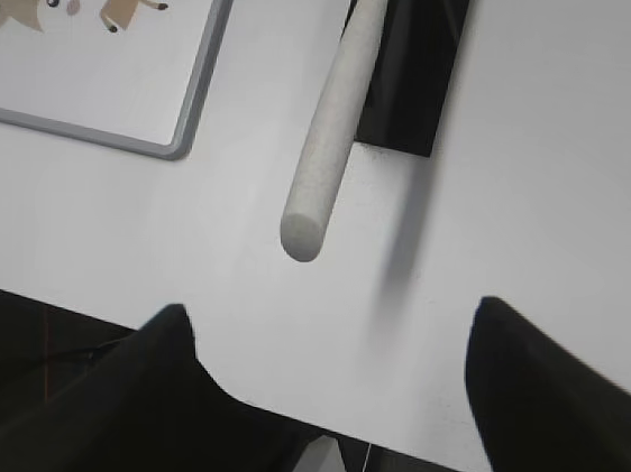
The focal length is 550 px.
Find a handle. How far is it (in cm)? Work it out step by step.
Position in the image: (334, 125)
Edge pixels: (315, 113), (357, 125)
Size in the image = sqrt((357 - 315)^2 + (125 - 113)^2) = 44 px
Actual size: about 1.8 cm
Distance from the camera = focal length * actual size / size in the image = 550 * 1.8 / 44 = 22.5 cm
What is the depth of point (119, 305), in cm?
37.6
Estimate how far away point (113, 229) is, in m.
0.383
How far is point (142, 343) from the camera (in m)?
0.098
